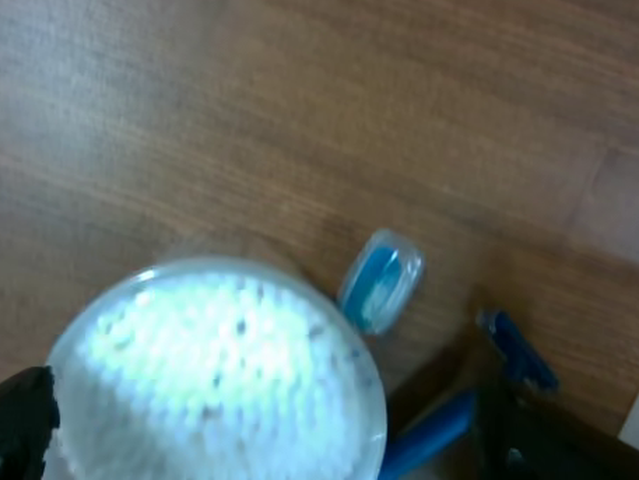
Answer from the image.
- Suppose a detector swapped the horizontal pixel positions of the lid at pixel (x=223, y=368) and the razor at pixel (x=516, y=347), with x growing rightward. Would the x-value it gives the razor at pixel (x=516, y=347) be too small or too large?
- Too small
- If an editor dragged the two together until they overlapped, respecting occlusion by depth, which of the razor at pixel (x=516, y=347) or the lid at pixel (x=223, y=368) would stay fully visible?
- The lid
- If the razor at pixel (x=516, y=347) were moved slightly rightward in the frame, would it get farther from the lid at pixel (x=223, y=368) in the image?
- Yes
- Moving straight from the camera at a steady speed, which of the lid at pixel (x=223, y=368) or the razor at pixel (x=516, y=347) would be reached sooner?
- The lid
